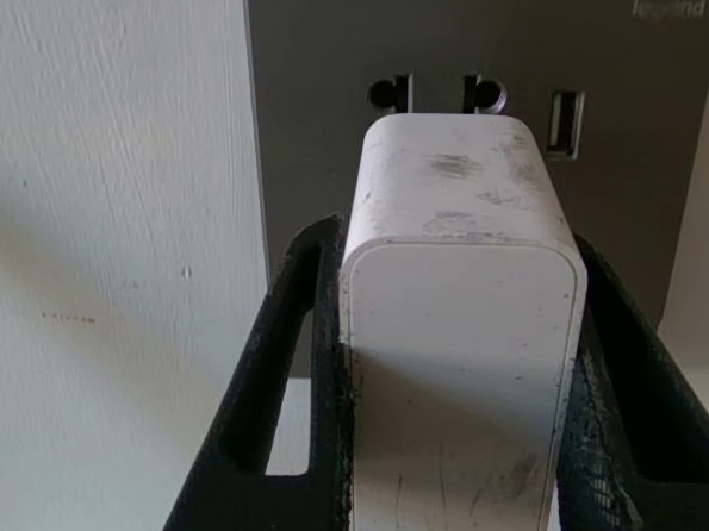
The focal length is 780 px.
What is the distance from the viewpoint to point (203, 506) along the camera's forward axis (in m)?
0.075

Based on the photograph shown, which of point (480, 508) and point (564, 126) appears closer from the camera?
point (480, 508)

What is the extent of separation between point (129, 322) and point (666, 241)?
0.118m

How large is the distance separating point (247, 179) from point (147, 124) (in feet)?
0.074

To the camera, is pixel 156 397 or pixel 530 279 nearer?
pixel 530 279

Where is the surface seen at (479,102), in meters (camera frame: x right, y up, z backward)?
(0.023, 0.030, -0.145)

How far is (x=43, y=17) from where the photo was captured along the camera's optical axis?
0.149 metres

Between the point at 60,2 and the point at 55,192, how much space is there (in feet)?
0.128

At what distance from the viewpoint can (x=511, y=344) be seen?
0.092 meters

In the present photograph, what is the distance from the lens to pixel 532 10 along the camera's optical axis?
13.5 cm

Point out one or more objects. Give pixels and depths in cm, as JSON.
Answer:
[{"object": "adapter", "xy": [461, 341], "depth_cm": 9.2}, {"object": "wall socket", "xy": [660, 67], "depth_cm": 13.8}]

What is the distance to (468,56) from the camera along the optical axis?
0.455ft

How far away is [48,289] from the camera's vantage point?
177 mm

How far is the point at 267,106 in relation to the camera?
0.145m

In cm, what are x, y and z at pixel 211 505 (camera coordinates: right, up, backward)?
(-1.4, -2.3, -7.5)

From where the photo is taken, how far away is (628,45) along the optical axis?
0.137 meters

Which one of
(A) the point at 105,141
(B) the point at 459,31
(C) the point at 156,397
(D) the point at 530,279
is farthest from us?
(C) the point at 156,397
